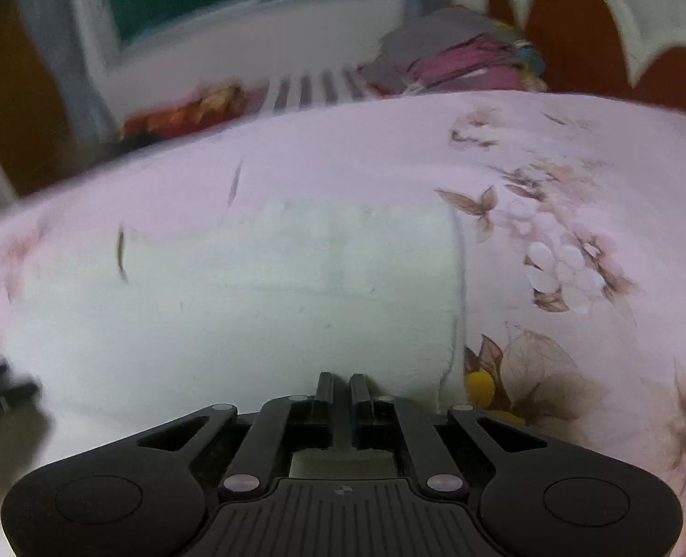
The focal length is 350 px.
extra camera distance pixel [179, 99] compared to pixel [439, 467] - 153 centimeters
depth of pixel [54, 253] - 29 centimeters
pixel [605, 243] / pixel [334, 297] distance - 21 centimeters
pixel [334, 297] depth (from camera) - 20 centimeters
which farther pixel [429, 323] vs pixel [605, 243] - pixel [605, 243]
depth of pixel [592, 260] - 20 centimeters
